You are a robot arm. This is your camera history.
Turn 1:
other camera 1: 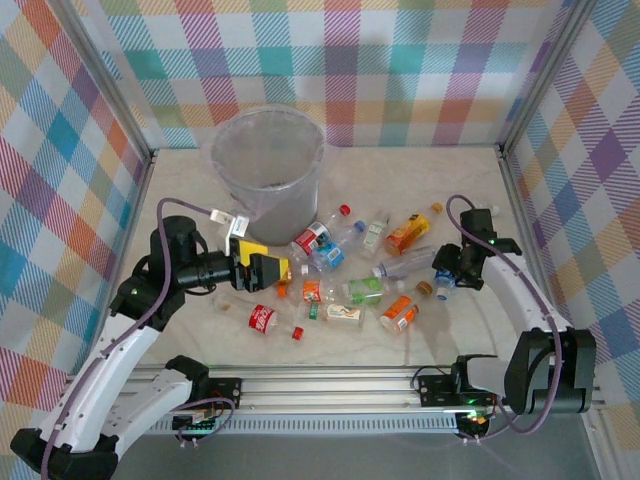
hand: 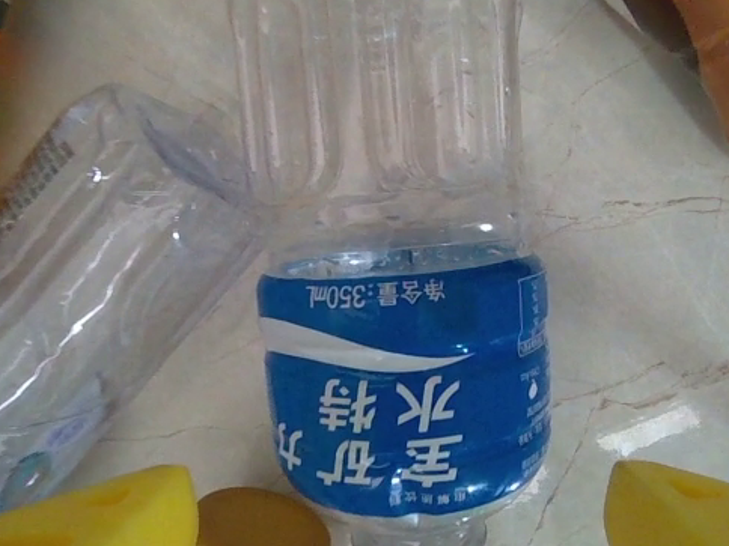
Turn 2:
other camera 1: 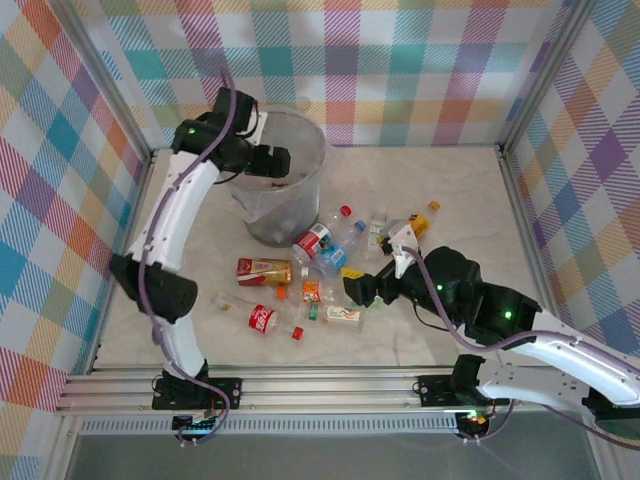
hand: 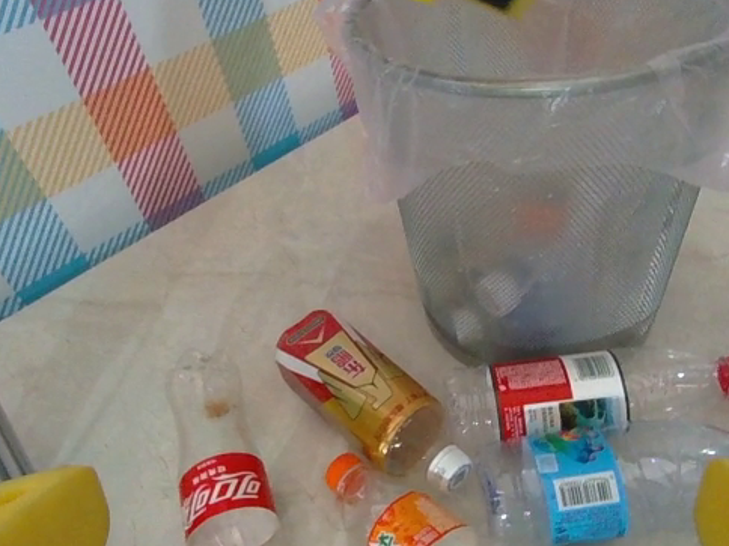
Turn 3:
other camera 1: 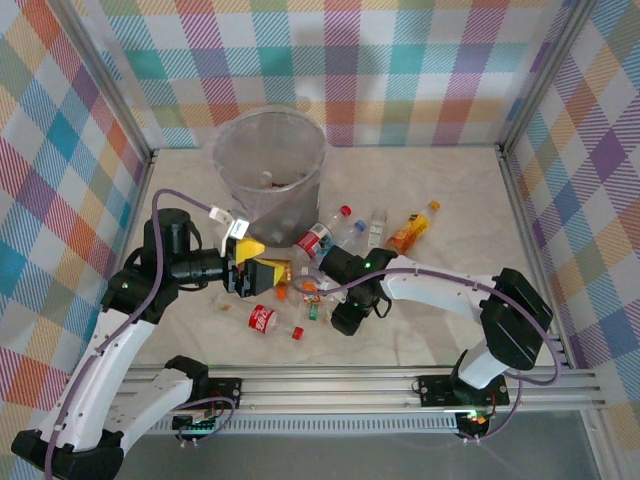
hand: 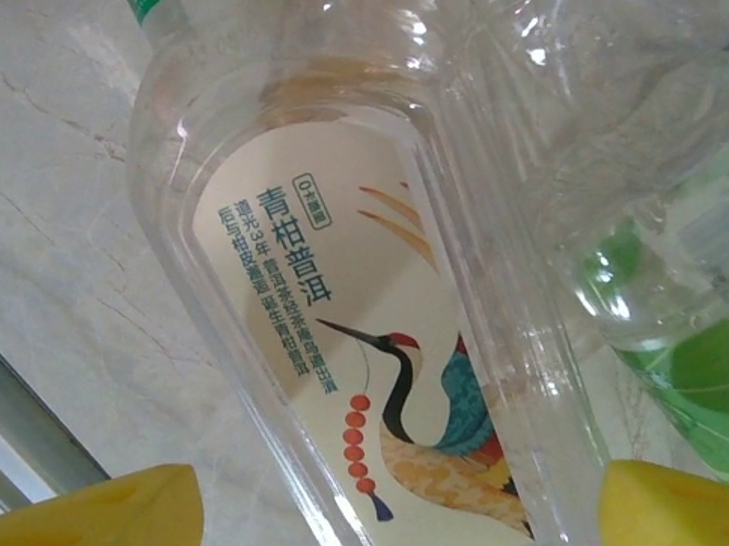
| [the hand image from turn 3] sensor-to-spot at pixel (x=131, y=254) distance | 15.2 centimetres. |
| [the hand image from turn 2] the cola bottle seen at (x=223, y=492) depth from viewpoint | 39.6 centimetres. |
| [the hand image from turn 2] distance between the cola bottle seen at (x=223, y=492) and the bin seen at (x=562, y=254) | 27.4 centimetres. |
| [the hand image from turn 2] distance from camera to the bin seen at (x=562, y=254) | 38.2 centimetres. |
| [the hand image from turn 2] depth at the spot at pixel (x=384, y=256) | 63.6 centimetres. |
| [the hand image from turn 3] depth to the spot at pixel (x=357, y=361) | 8.9 centimetres. |
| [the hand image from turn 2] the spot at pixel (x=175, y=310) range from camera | 63.0 centimetres. |
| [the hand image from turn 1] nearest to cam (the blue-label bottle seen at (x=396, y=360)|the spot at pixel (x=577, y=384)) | The blue-label bottle seen at (x=396, y=360). |
